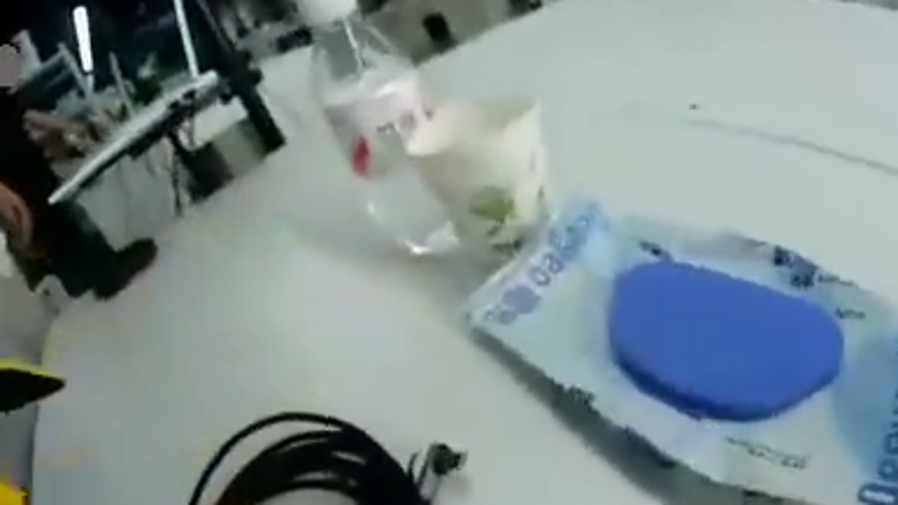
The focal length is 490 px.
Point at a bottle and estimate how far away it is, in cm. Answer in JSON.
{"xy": [368, 87], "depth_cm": 24.9}
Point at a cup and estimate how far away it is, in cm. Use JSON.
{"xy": [482, 150], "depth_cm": 22.2}
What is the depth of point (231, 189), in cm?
62.7
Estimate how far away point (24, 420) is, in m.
0.385
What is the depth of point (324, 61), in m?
0.255
